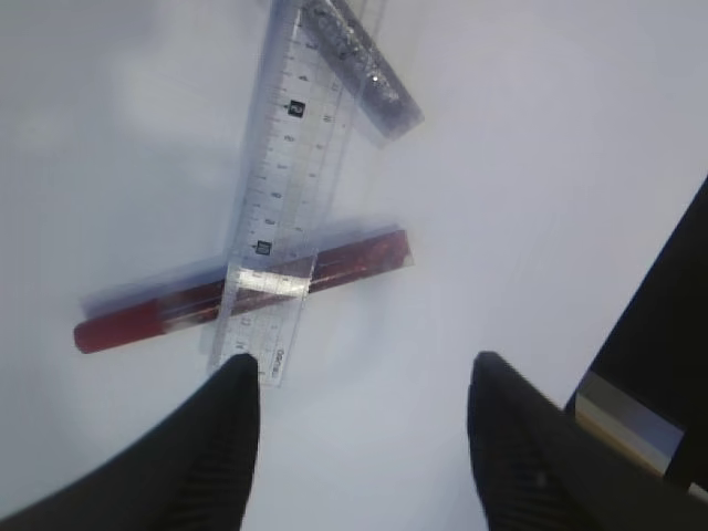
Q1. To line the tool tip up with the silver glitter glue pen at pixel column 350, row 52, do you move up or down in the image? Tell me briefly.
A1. Up, as the camera sees it.

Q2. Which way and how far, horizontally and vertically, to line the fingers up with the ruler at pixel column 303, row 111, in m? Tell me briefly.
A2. Approximately 0.021 m to the left and 0.049 m up.

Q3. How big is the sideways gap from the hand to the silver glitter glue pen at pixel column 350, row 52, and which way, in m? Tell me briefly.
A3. Estimate: 0.005 m to the left.

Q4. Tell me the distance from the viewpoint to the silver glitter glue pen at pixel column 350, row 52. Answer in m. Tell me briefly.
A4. 0.178 m.

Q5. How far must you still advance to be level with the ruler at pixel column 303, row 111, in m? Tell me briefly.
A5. 0.092 m along the approach axis.

